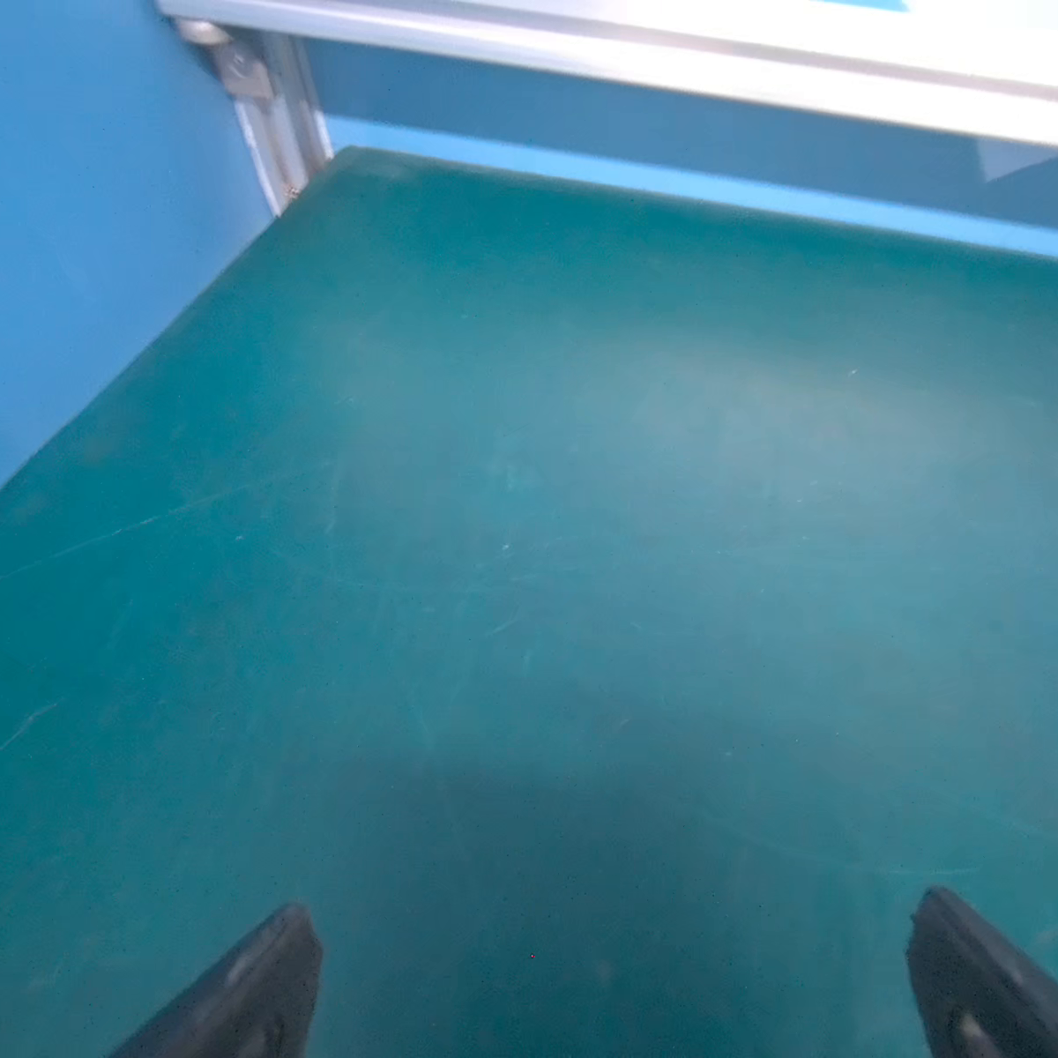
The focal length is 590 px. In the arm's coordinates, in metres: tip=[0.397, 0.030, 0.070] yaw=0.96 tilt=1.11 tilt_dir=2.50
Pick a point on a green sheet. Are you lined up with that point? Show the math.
Green sheet: at (616, 582)
Spot straight below the gripper: (587, 949)
Gap right in the picture ≈ 0.008 m
Gap up in the picture ≈ 0.100 m
Picture right, in the arm's axes = (cos(yaw), sin(yaw)) = (cos(0.96), sin(0.96)) = (0.574, 0.819)
Picture up, in the arm's axes = (-sin(yaw), cos(yaw)) = (-0.819, 0.574)
Move = gap right × picture right + gap up × picture up = 0.008 × (0.574, 0.819) + 0.100 × (-0.819, 0.574) = (-0.077, 0.064) m
Goal = tip + move = (0.397, 0.030) + (-0.077, 0.064) = (0.320, 0.094) m
Length of the move = √((-0.077)² + 0.064²) = 0.100 m
Lined up (within 0.02 m)? 0.100 ≥ 0.02, so no
